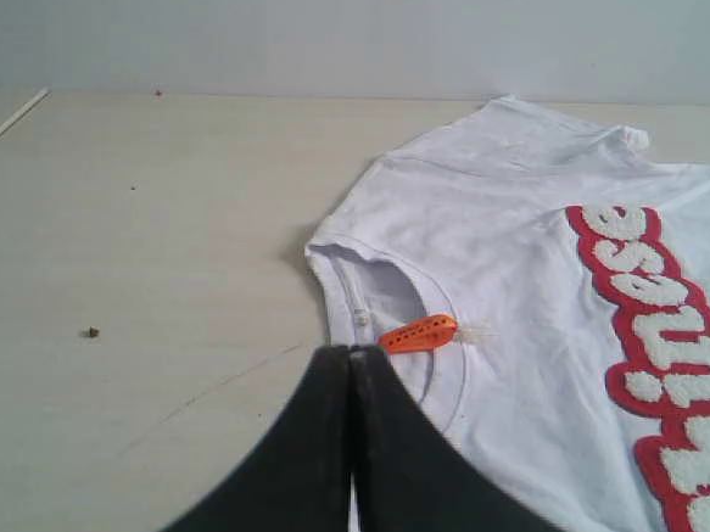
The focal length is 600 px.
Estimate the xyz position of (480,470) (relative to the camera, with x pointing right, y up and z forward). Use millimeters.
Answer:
(61, -100, 303)

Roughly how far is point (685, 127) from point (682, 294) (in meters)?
0.288

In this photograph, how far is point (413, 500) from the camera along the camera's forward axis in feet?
0.225

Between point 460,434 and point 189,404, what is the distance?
0.146m

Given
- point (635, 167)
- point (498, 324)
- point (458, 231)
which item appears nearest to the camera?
point (498, 324)

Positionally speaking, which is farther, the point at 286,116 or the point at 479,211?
the point at 286,116

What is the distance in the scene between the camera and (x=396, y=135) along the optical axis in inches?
23.26

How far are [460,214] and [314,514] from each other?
0.426 metres

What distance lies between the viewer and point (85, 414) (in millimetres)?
324

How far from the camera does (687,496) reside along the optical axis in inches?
11.59

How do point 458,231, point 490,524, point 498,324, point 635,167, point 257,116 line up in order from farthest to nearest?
point 257,116
point 635,167
point 458,231
point 498,324
point 490,524

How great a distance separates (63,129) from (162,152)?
11.6cm

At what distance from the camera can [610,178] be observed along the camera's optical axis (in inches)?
20.63

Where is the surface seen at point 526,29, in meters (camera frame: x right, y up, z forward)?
(0.176, 0.243, 0.611)

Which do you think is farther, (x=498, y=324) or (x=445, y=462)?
(x=498, y=324)

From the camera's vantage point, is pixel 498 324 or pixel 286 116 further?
pixel 286 116

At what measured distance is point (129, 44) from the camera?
2.033ft

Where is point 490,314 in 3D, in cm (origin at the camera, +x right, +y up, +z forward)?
(8.6, -3.1, 38.7)

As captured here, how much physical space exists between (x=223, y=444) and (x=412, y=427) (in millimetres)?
247

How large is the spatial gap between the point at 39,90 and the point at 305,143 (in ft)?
1.055

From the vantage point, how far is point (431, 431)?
0.282 feet

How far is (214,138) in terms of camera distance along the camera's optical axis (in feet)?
1.901

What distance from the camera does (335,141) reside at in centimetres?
57.7
